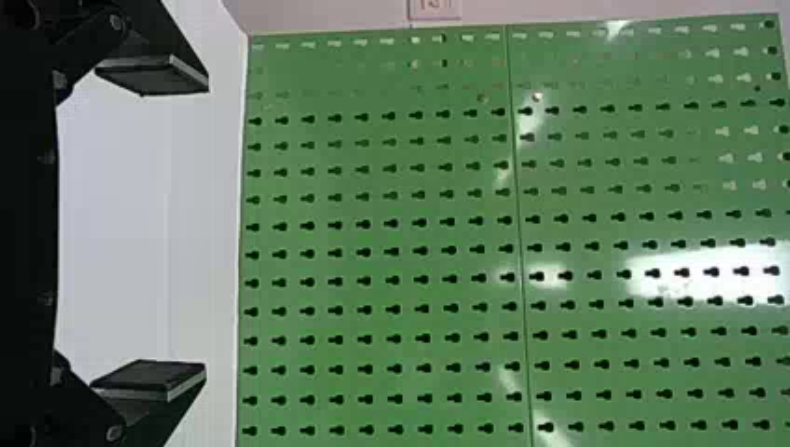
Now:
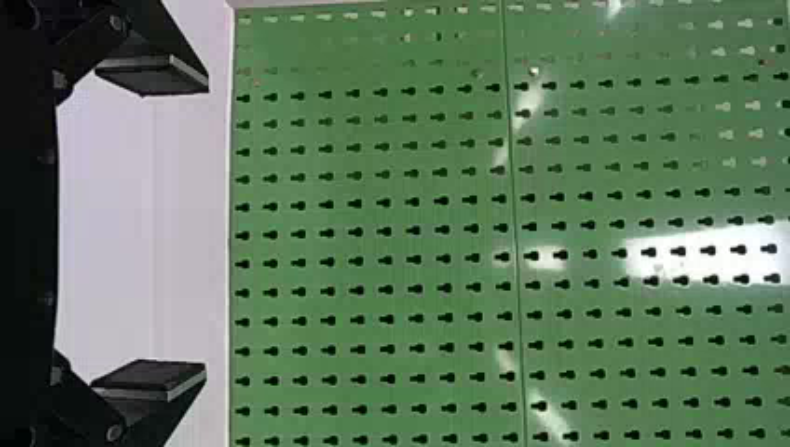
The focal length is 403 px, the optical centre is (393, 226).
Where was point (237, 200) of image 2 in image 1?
[247, 220]
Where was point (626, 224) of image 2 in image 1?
[630, 245]
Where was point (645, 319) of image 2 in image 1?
[650, 340]
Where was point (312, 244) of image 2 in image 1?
[320, 264]
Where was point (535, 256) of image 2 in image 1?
[540, 276]
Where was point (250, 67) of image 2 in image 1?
[262, 92]
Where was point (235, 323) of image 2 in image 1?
[243, 341]
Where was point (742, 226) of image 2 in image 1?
[744, 248]
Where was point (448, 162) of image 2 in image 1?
[454, 184]
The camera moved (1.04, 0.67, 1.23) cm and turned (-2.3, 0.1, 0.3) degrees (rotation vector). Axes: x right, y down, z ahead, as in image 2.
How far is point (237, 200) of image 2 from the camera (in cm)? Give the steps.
In image 1: (247, 220)
Lens distortion: small
Without the rotation = (247, 220) rotated by (2.3, -0.1, -0.3) degrees = (246, 205)
Parallax in x = 246 - 237 = 9 px, too small to triangulate
Depth by eye ~ 65.9 cm
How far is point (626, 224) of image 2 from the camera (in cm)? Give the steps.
In image 1: (630, 245)
Lens distortion: small
Without the rotation = (630, 245) rotated by (2.3, -0.1, -0.3) degrees = (629, 228)
Parallax in y = 228 - 224 = 4 px, too small to triangulate
Depth by eye ~ 63.1 cm
